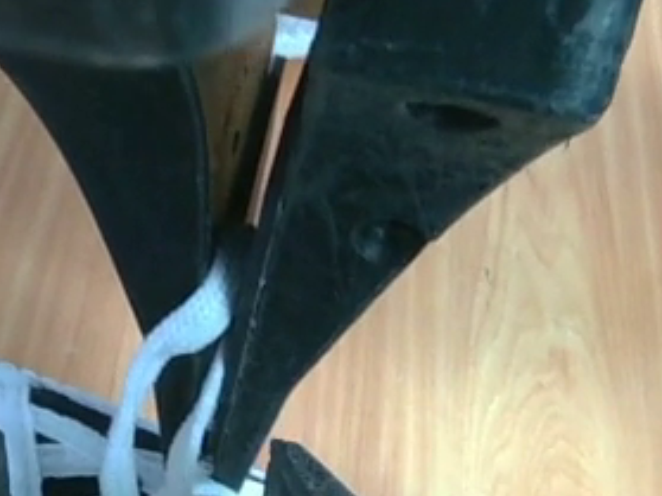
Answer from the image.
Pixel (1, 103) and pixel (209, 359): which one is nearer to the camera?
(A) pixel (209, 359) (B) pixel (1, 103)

A

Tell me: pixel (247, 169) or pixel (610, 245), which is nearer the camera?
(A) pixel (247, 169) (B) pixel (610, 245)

A

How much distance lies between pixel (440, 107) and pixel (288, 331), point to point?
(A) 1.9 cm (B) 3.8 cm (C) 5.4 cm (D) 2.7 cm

C

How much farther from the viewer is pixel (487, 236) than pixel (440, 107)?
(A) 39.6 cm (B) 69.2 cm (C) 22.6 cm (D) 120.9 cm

C

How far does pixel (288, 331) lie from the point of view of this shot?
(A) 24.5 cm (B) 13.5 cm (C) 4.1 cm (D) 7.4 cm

B

